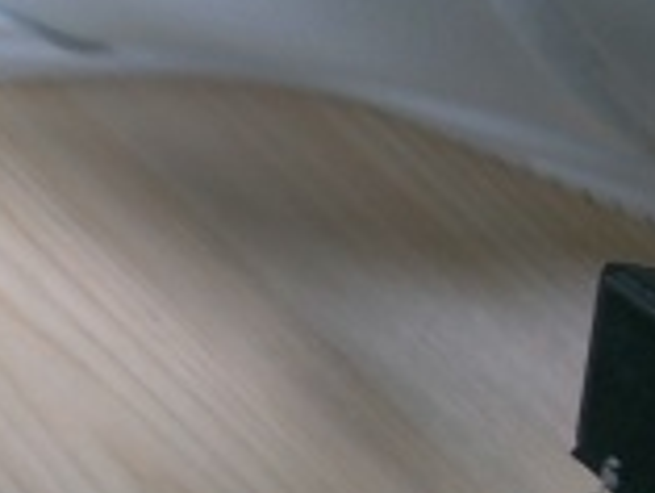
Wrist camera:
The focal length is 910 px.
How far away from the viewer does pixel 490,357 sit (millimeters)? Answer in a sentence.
Pixel 490,357 lies at roughly 161 mm from the camera.
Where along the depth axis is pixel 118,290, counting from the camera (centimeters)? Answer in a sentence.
Along the camera's viewing axis, pixel 118,290 is 16 cm out.
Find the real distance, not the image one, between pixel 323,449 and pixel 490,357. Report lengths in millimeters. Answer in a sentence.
The distance of pixel 323,449 from pixel 490,357 is about 32 mm.
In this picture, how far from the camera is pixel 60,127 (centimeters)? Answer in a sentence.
The distance from the camera to pixel 60,127 is 16 cm.
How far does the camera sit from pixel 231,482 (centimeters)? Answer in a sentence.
The distance between the lens and pixel 231,482 is 15 cm.
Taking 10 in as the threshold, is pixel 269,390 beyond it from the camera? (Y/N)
N
